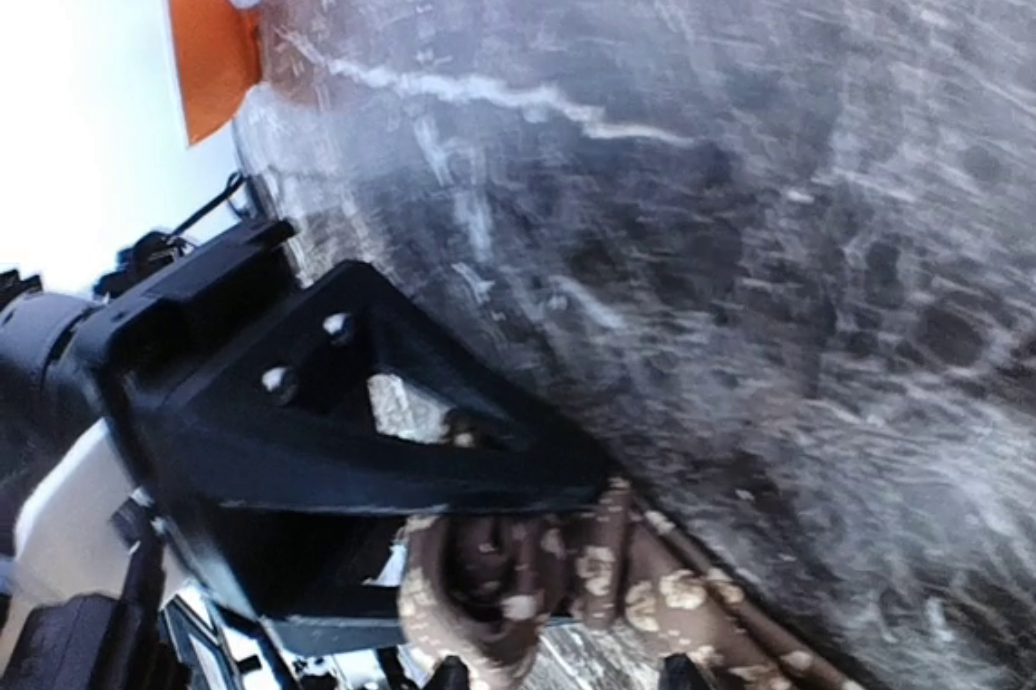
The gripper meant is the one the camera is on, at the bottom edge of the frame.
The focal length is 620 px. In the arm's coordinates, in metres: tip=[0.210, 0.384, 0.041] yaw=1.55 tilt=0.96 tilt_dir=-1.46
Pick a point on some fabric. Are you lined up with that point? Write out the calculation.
Fabric: pixel (484, 584)
Going straight down, the gripper lands at: (666, 619)
Offset right in the picture ≈ -0.026 m
Offset up in the picture ≈ 0.000 m
Picture right, in the arm's axes = (cos(yaw), sin(yaw)) = (cos(1.55), sin(1.55)) = (0.021, 1.000)
Picture up, in the arm's axes = (-sin(yaw), cos(yaw)) = (-1.000, 0.021)
Move = offset right × picture right + offset up × picture up = -0.026 × (0.021, 1.000) + 0.000 × (-1.000, 0.021) = (-0.001, -0.026) m
Target = tip + move = (0.210, 0.384) + (-0.001, -0.026) = (0.209, 0.358) m
Distance to move = √((-0.001)² + (-0.026)²) = 0.026 m
Lined up (within 0.02 m)? 0.026 ≥ 0.02, so no
